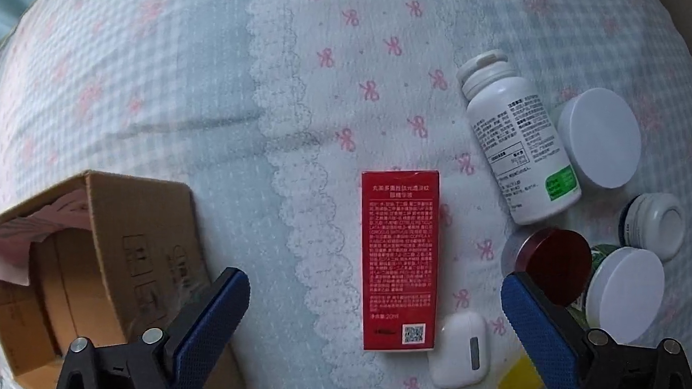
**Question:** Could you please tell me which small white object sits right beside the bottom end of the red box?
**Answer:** A white case resembling an earbud case.

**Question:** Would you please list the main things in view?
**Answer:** There is an open cardboard box, a red box with printed text, a white earbud-like case, and several bottles and jars with white or dark red lids, along with the gripper's two fingers.

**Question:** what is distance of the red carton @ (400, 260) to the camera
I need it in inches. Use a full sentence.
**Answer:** The depth of the red carton @ (400, 260) is 6.1 in.

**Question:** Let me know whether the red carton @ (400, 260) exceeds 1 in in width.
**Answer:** yes

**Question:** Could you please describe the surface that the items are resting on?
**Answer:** A pastel patterned fabric, possibly bedding.

